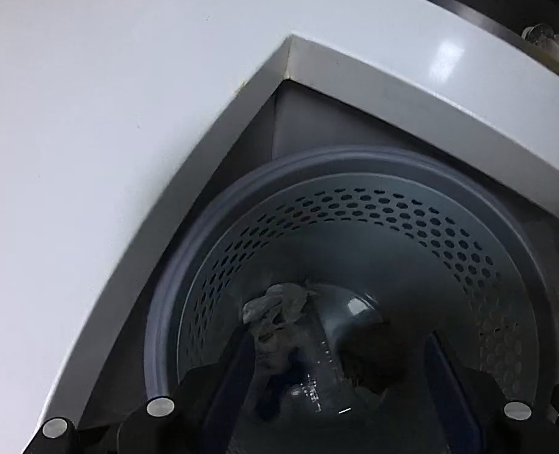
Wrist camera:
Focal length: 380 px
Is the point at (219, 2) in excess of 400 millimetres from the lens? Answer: Nope
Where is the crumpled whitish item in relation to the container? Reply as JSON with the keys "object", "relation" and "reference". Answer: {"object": "crumpled whitish item", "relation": "in", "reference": "round grey container"}
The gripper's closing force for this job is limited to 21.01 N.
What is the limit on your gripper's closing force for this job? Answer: My gripper's closing force is limited to 21.01 N.
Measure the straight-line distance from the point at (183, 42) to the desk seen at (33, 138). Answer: I'd say 90 millimetres.
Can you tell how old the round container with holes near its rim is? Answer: No, I can't tell its age from a photo.
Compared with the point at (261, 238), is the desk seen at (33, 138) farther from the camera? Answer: Nope
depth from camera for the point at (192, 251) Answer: Its depth is about 201 millimetres.
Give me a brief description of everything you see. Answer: I'm looking down into a round grey container with rows of holes near its rim, beside a smooth white surface with an angled edge. A crumpled whitish item, something clear and shiny, and some dark items lie inside it. Dark gripper fingers show along the bottom of the view.
